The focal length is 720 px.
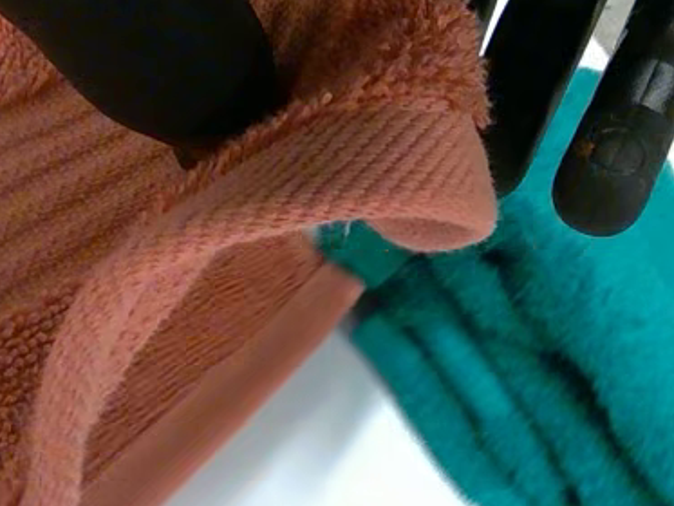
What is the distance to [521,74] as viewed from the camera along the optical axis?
0.133m

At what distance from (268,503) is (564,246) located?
10.1 centimetres

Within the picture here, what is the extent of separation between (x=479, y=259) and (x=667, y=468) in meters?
0.080

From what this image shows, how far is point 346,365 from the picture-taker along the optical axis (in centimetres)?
22.2

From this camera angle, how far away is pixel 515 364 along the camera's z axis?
0.209 m

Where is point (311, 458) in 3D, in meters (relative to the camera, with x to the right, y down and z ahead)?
(-0.007, 0.056, 0.200)

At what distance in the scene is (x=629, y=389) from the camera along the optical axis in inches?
7.51

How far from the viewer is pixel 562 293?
18.7 cm

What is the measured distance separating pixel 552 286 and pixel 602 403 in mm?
42

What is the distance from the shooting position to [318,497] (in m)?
0.195

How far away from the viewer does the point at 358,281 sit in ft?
0.738

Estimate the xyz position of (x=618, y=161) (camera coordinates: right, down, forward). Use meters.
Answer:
(0.047, -0.015, 0.115)

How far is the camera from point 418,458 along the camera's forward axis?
223mm

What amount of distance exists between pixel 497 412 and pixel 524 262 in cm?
5.3

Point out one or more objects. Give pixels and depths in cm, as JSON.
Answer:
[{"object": "green cloth", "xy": [606, 420], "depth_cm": 20.3}]
